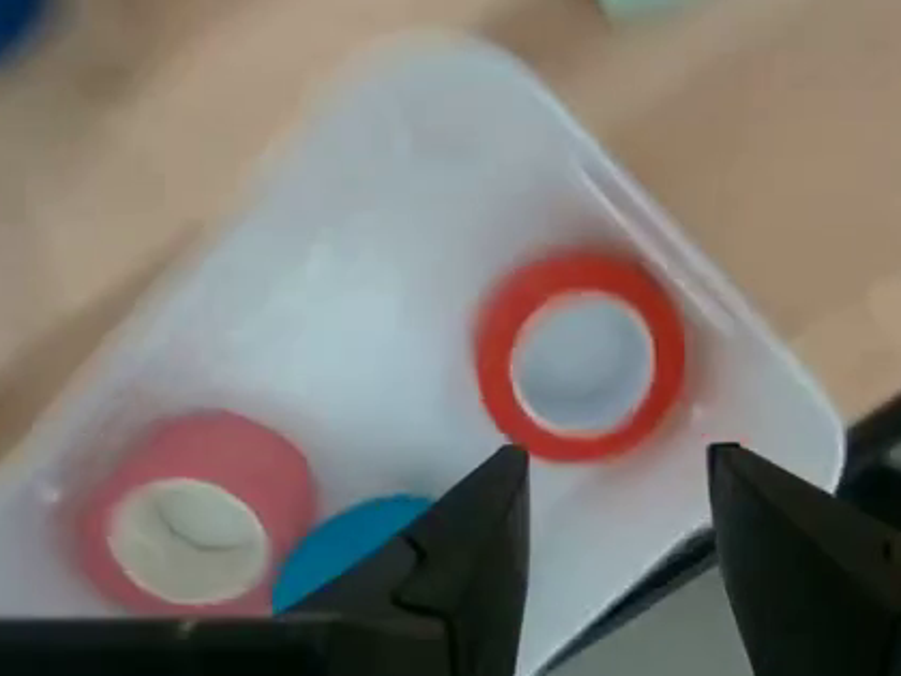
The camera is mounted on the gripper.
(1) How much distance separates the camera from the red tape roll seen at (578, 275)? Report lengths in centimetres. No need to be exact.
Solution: It's 21cm away.
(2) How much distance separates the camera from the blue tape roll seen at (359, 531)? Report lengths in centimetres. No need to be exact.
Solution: It's 21cm away.
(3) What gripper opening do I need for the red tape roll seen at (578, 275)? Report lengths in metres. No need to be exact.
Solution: Something like 0.07m.
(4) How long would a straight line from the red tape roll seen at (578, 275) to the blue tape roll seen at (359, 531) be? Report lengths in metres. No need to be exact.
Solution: Just about 0.10m.
